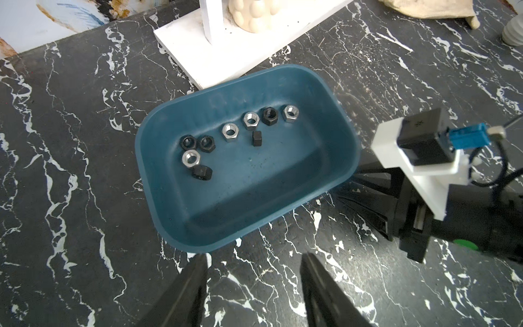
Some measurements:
Operator: how far to the silver nut near [251, 118] from gripper tips in each direction
(Unit: m)
Robot: left by 0.007 meters, up by 0.009 meters, forward by 0.227 meters
Operator: In gripper-forward terms, how far away is the black nut near [202, 173] from the tips (m)?
Robot: ~0.144 meters
Operator: Check: the black nut near [202, 173] lies to the left of the end effector? Write 1 for yes and 0 for no.
Robot: 1
